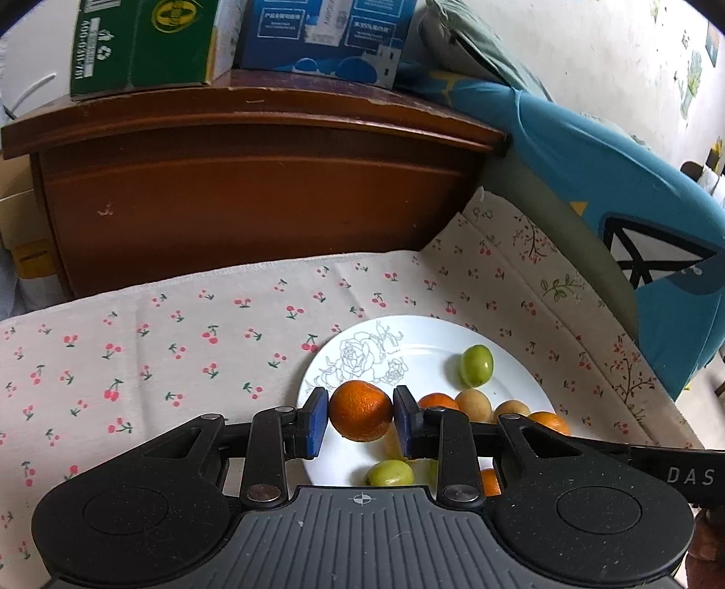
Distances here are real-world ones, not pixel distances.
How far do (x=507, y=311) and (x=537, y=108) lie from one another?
0.23 meters

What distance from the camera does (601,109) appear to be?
30.76 inches

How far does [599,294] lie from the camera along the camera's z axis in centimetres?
25.4

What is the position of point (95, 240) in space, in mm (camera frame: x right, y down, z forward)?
(-239, -65, 227)

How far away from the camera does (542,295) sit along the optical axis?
0.30 metres

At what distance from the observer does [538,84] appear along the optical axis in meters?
0.36

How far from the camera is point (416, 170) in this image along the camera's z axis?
1.055 feet

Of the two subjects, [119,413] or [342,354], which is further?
[342,354]

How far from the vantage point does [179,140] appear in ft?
0.68

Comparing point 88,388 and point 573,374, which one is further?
point 573,374

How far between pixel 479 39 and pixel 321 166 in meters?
0.29

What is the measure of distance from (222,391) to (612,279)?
0.33 m

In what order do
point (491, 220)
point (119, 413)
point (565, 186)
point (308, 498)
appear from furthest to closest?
point (491, 220)
point (565, 186)
point (119, 413)
point (308, 498)

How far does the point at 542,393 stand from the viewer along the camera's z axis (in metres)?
0.26

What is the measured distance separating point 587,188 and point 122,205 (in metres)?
0.41

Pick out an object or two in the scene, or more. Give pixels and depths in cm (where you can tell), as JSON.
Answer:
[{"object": "brown wooden cabinet", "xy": [254, 190], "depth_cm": 27.1}, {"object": "cherry-print cloth", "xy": [181, 344], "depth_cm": 22.5}, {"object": "blue carton", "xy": [326, 32], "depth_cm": 35.5}, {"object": "blue cushion", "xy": [611, 181], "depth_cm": 22.5}, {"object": "green carton", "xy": [140, 41]}, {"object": "white plate", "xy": [408, 338], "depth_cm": 27.6}]

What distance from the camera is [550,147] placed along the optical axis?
0.27 m

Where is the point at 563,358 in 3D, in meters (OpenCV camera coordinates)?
(0.195, 0.044, 0.288)
